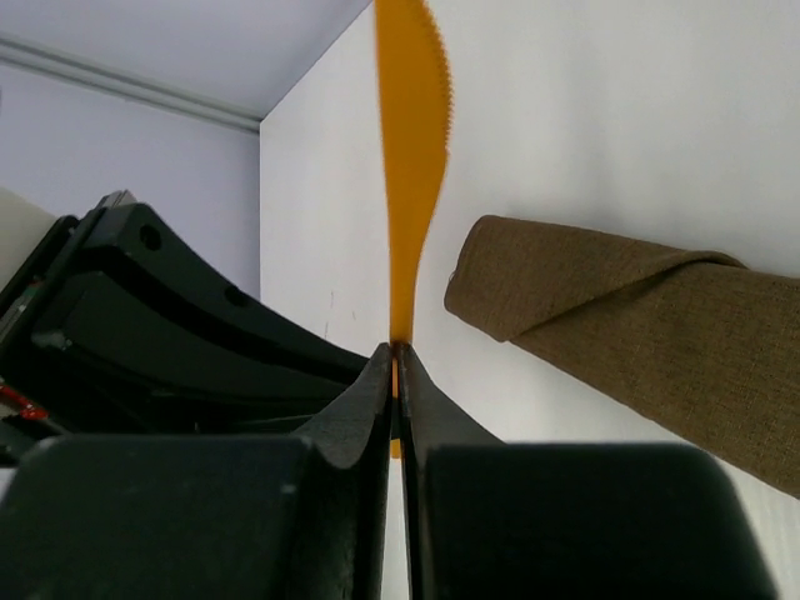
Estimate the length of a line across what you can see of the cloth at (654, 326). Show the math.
Real size ≈ 9.1 cm
Endpoints: (616, 399), (694, 252)
Size in the image = √((694 − 616)² + (399 − 252)²) = 166 px
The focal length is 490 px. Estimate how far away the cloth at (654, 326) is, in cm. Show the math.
Distance = focal length × real size / size in the image = 490 × 9.1 / 166 = 26.9 cm
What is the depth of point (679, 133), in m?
0.288
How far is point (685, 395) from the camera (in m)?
0.249
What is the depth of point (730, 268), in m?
0.245
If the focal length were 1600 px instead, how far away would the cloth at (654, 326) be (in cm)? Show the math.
Distance = focal length × real size / size in the image = 1600 × 9.1 / 166 = 87.7 cm
